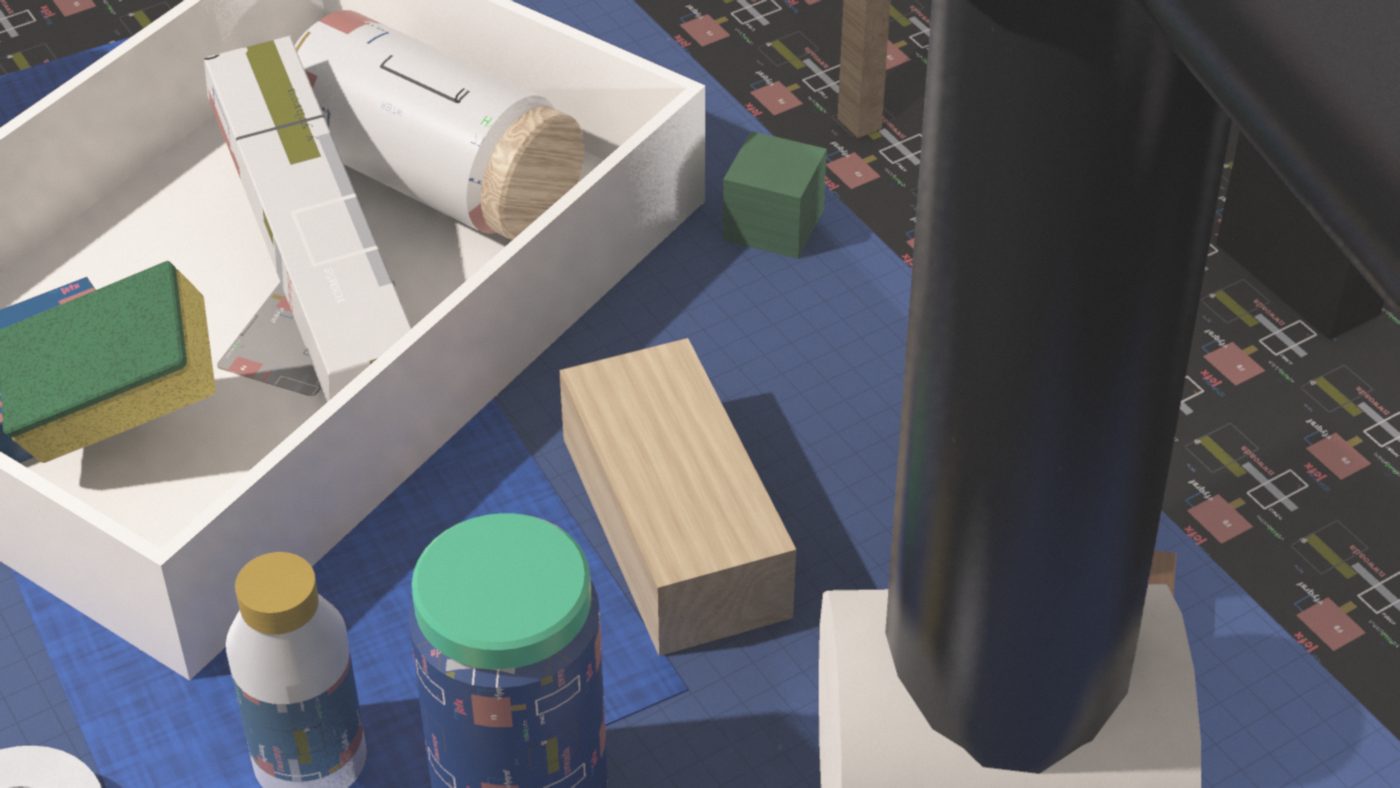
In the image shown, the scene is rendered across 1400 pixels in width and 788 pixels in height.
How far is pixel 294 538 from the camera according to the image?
1.023m

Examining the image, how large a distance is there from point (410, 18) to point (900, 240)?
1384mm

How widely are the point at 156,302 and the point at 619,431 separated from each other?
212 millimetres

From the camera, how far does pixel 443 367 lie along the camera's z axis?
106.8 centimetres

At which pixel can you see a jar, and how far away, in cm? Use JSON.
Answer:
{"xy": [439, 125], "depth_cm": 115.4}

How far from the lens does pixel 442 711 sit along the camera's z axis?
867mm

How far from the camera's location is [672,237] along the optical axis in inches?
47.27

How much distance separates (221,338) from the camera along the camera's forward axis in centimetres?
114.3

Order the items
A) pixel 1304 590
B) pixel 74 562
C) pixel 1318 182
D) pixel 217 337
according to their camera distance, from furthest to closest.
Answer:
pixel 1304 590, pixel 217 337, pixel 74 562, pixel 1318 182

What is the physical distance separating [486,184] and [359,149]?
0.079 meters

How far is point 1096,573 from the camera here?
67.4 centimetres

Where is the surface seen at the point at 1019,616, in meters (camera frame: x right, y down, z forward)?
(0.092, 0.064, 0.682)

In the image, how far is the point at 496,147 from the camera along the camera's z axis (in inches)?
45.02

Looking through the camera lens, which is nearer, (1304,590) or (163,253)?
(163,253)

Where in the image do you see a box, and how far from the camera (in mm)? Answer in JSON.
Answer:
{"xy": [306, 210], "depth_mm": 1116}

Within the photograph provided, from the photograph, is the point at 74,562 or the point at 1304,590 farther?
the point at 1304,590

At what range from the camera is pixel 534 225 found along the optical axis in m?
1.092

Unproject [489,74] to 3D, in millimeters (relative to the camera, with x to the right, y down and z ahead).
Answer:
(-105, -160, 1179)

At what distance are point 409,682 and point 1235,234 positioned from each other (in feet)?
5.656
